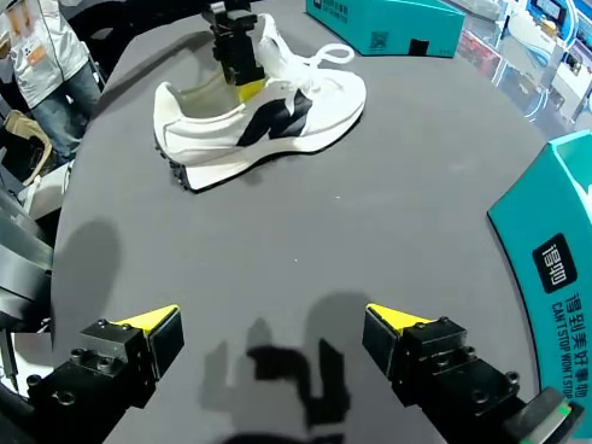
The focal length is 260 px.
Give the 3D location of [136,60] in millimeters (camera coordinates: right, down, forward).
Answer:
(-445, -466, 519)

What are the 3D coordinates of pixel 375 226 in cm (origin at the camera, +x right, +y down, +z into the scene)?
(8.7, 0.5, 27.1)

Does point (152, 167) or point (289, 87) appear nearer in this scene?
point (289, 87)

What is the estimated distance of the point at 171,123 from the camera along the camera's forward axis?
0.228m

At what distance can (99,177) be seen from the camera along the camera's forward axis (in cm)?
31.7

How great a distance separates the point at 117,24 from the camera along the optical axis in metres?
1.394

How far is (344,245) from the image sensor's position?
26.2cm

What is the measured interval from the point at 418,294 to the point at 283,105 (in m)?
0.244

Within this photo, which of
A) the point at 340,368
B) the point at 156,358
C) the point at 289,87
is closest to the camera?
the point at 156,358

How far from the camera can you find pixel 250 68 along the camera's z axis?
7.91 inches

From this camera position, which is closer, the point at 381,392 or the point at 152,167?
the point at 381,392

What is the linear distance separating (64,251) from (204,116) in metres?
0.286

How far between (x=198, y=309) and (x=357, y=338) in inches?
6.21

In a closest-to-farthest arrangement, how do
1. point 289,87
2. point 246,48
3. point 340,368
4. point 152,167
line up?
1. point 246,48
2. point 340,368
3. point 289,87
4. point 152,167

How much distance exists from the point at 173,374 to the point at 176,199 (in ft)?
0.675

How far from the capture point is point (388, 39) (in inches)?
16.44

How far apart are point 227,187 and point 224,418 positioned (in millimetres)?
256

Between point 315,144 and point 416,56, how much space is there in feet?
1.403

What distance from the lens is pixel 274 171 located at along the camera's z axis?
12.10 inches

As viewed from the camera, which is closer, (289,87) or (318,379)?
(318,379)

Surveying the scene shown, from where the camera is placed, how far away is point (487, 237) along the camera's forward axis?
0.849 ft

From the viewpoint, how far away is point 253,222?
0.906 feet

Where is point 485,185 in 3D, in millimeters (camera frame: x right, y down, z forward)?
(277, -51, 295)
